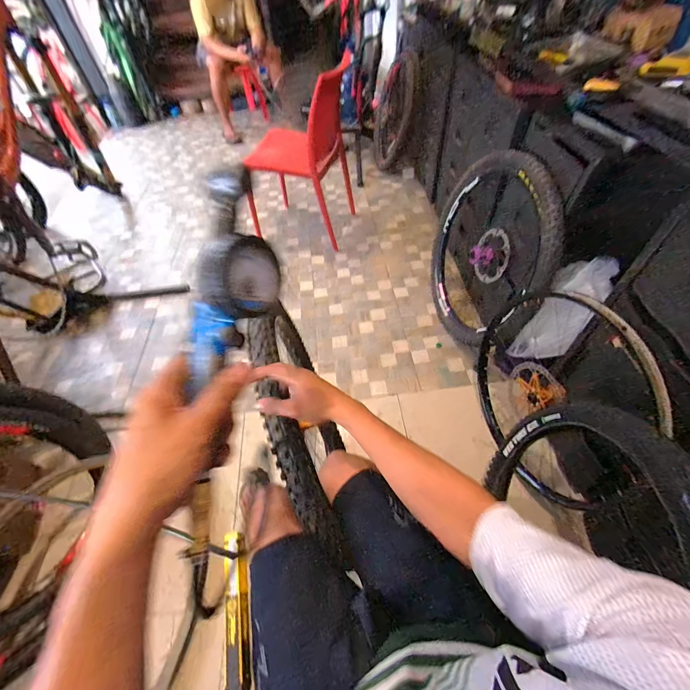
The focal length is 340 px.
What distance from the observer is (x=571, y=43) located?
1056mm

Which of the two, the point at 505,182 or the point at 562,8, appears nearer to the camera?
the point at 505,182

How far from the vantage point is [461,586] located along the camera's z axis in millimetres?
447

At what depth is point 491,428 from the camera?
1243 mm

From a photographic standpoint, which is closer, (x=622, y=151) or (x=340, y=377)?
(x=622, y=151)

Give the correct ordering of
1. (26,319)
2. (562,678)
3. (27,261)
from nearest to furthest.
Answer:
(562,678) → (26,319) → (27,261)

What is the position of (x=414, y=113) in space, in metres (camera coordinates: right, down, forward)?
(0.449, -1.500, 2.179)

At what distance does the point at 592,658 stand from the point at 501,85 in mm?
1575

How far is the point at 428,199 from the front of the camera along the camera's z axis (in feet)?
7.405

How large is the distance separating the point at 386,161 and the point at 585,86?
1.789 m

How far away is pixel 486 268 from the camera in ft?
4.374

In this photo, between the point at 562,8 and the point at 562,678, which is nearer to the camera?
the point at 562,678

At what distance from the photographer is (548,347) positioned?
3.303 ft

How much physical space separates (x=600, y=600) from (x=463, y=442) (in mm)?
1034

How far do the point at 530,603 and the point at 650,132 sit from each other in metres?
0.944

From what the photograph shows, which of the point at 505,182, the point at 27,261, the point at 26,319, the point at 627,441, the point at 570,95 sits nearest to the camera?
the point at 627,441

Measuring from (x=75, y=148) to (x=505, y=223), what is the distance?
72.28 inches

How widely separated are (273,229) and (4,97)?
1221 millimetres

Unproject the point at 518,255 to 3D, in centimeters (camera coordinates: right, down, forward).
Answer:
(60.7, -31.4, 117.6)

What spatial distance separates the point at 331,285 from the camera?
1.779 metres

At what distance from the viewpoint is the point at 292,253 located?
1953 mm

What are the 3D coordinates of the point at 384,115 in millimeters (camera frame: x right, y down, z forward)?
(283, -1631, 2387)

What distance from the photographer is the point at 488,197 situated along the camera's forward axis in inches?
50.00
